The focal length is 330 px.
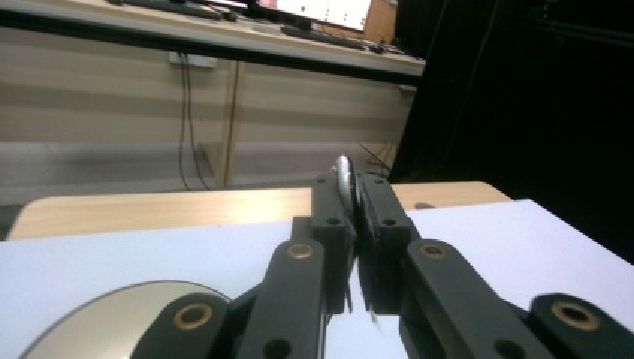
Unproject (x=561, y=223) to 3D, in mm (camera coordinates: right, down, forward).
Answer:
(437, 78, 576)

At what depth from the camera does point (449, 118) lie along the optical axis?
4.723 feet

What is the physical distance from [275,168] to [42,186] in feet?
3.195

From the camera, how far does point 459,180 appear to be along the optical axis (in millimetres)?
1503

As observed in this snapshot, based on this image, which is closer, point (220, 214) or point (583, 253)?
point (220, 214)

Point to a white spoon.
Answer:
[344,175]

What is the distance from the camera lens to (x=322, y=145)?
205.3 cm

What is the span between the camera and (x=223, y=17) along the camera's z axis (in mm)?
1395

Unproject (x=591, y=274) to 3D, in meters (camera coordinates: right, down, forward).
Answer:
(0.389, 0.134, 0.457)

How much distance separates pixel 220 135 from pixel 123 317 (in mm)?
1279

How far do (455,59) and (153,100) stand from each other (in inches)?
46.46

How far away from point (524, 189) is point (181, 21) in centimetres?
137.4

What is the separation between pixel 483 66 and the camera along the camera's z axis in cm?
130.1

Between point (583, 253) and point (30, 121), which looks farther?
point (30, 121)

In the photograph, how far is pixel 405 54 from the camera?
1852 millimetres

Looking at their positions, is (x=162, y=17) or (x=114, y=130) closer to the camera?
(x=162, y=17)

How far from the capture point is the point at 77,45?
40.20 inches

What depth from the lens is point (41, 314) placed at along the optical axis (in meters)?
0.239
